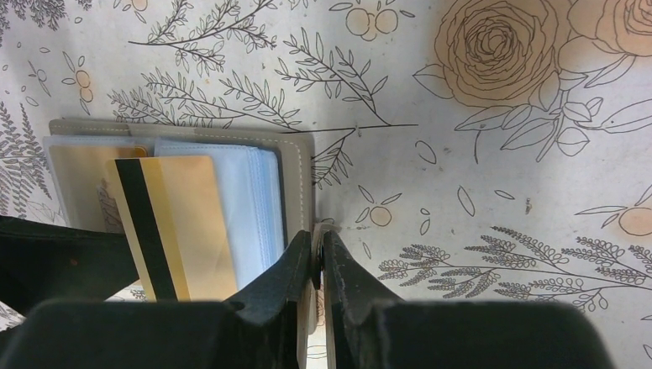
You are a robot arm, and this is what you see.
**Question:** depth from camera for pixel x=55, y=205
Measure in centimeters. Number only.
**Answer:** 23.4

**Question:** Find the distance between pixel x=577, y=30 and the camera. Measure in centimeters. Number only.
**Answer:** 11.3

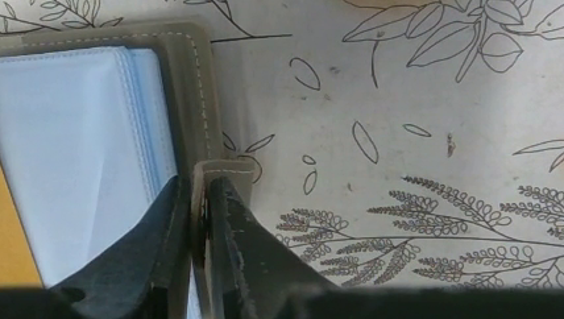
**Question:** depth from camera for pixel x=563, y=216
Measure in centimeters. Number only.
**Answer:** 15.9

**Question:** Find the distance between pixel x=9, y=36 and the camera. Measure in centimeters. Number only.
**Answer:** 16.5

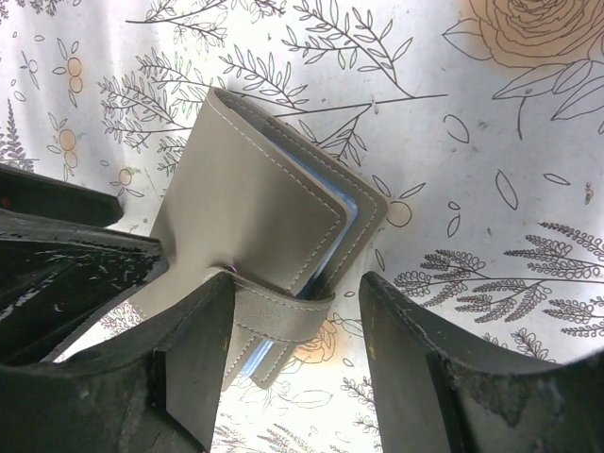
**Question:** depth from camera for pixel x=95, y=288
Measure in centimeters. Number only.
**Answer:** 14.5

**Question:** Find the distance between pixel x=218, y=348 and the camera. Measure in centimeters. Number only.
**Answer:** 12.1

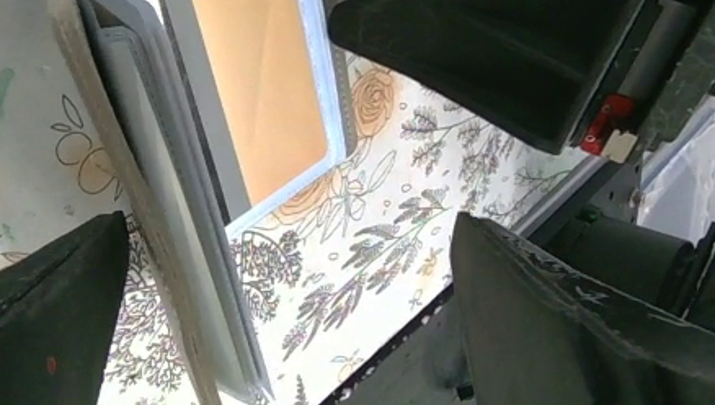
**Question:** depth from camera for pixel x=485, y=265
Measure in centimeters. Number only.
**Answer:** 12.7

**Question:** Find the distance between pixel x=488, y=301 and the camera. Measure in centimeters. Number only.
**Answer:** 12.6

